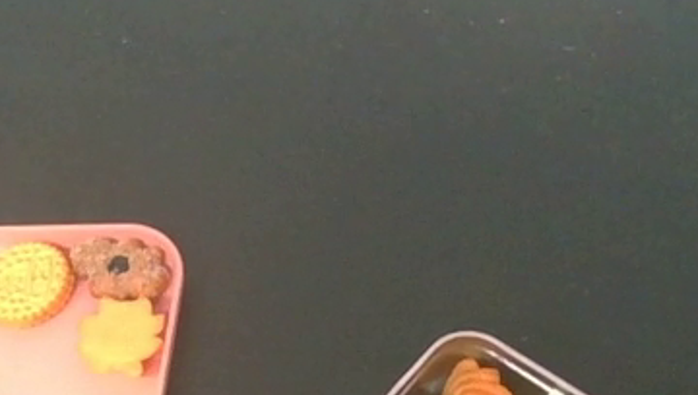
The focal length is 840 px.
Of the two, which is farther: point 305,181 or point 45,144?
point 45,144

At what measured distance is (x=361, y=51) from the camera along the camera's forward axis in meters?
0.522

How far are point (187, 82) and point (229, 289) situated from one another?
15.5 cm

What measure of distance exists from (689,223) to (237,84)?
266 mm

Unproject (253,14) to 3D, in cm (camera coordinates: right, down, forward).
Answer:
(-6.1, -11.5, 55.1)

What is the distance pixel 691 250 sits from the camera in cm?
41.2

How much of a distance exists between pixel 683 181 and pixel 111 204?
11.98 inches

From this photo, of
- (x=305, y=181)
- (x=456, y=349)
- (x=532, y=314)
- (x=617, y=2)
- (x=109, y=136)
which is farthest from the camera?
(x=617, y=2)

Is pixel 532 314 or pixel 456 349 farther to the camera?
pixel 532 314

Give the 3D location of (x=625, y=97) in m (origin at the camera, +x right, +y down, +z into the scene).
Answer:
(0.157, -0.056, 0.481)

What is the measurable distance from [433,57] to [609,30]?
0.358ft

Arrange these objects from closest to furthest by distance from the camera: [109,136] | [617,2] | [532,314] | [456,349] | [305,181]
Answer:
[456,349], [532,314], [305,181], [109,136], [617,2]

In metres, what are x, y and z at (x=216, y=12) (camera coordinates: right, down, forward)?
(-0.085, -0.117, 0.555)

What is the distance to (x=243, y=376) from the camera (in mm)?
385

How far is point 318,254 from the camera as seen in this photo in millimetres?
426

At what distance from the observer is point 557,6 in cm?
53.6

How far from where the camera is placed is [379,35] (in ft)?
1.737

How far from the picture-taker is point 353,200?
447 millimetres

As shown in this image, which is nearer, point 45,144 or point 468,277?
point 468,277

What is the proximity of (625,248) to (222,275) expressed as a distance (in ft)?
0.663

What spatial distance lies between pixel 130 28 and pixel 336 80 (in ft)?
0.473

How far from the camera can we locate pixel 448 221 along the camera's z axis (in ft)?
1.424

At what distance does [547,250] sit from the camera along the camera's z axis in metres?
0.418
